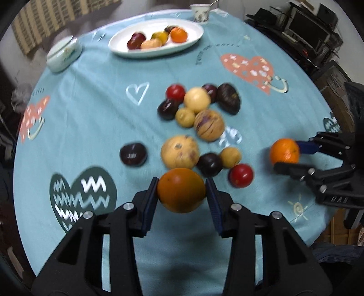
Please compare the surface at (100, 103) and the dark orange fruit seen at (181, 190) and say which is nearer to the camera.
the dark orange fruit seen at (181, 190)
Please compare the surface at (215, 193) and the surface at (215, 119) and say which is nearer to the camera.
the surface at (215, 193)
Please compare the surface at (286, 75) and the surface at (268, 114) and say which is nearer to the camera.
the surface at (268, 114)
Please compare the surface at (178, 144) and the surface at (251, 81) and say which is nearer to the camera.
the surface at (178, 144)
